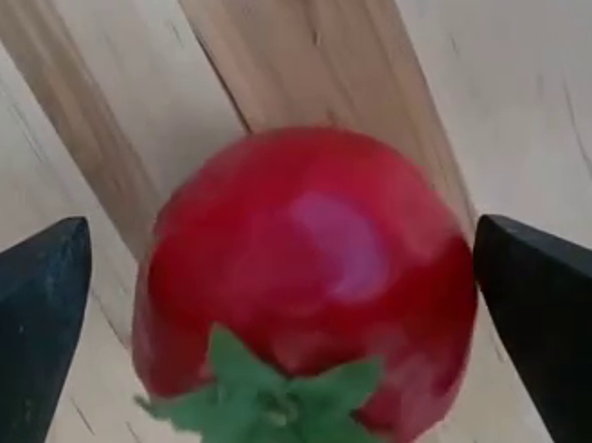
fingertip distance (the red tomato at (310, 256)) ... 2cm
